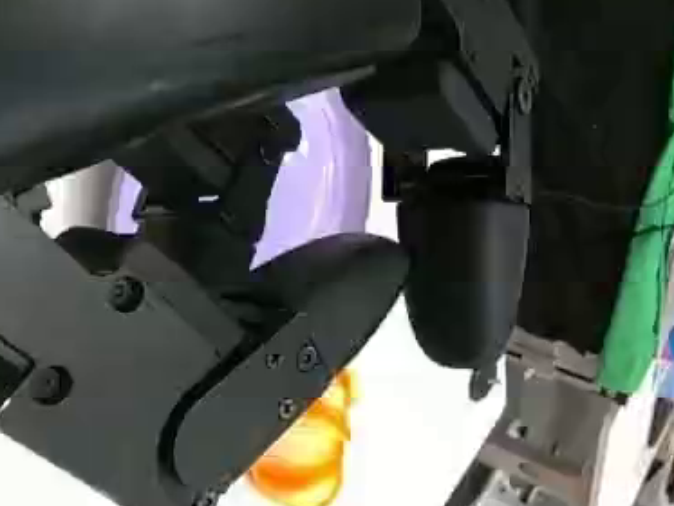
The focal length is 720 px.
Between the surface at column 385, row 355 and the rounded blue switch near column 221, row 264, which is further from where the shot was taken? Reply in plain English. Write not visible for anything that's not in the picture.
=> not visible
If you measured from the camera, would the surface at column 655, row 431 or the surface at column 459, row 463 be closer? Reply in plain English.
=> Depth-wise, of the surface at column 655, row 431 and the surface at column 459, row 463, the nearer is the surface at column 459, row 463.
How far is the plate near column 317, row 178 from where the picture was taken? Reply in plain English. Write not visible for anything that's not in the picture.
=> The plate near column 317, row 178 sits 455 millimeters from the camera.
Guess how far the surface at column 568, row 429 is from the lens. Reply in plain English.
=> Along the camera's viewing axis, the surface at column 568, row 429 is 2520 millimeters out.
